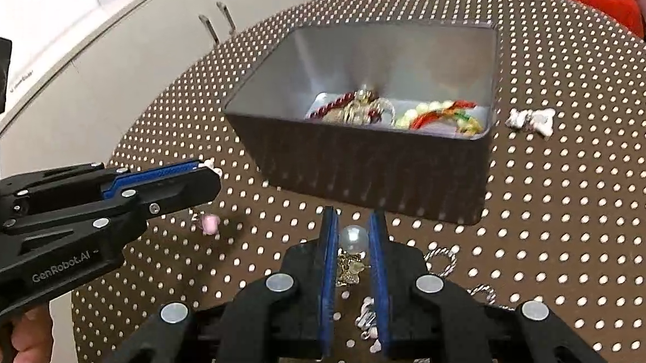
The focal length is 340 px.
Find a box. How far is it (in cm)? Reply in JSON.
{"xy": [424, 173], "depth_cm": 15.1}
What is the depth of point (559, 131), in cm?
19.6
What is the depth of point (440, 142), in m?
0.13
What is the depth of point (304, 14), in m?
0.41
